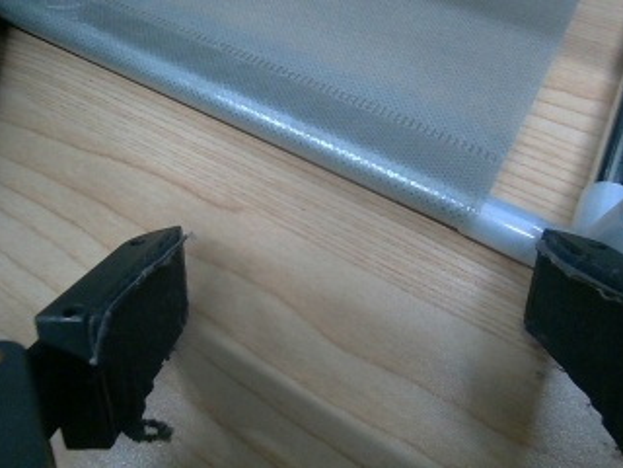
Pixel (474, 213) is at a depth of 112 mm.
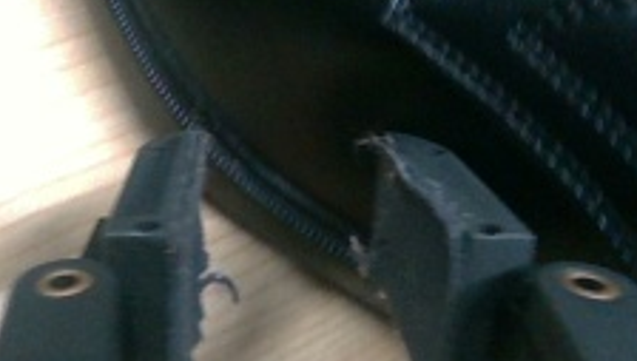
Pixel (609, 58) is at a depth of 87 mm.
